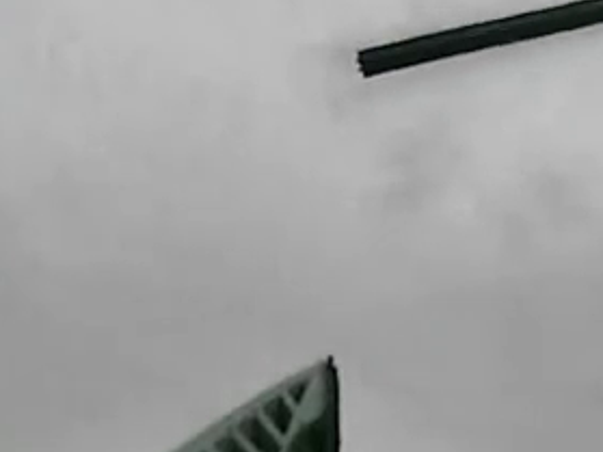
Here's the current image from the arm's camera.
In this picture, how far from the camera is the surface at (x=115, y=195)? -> Estimated at 187 millimeters.
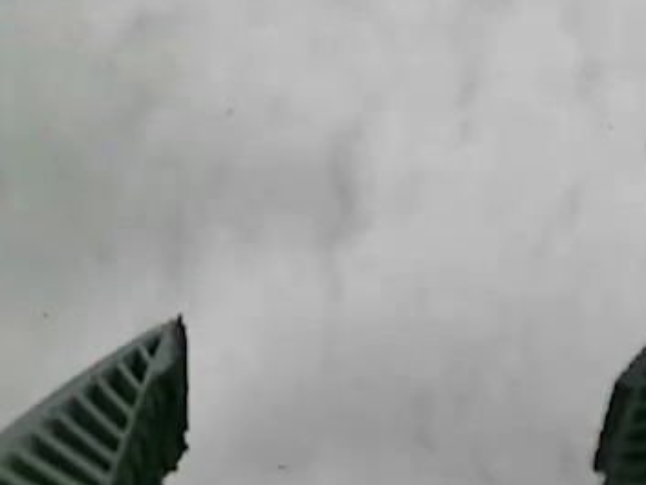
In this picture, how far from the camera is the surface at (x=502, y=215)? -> Estimated at 186 millimeters.
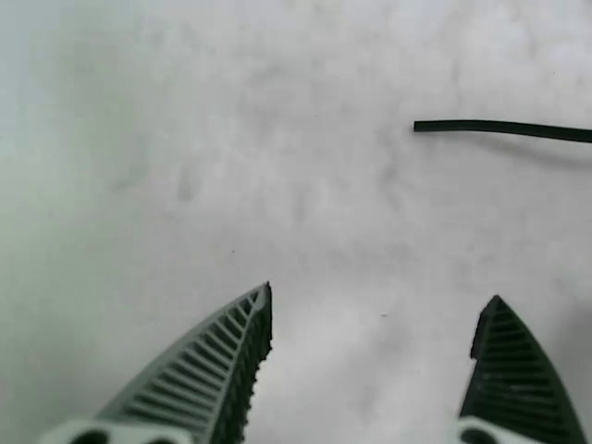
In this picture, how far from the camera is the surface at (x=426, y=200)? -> Estimated at 148 millimeters.
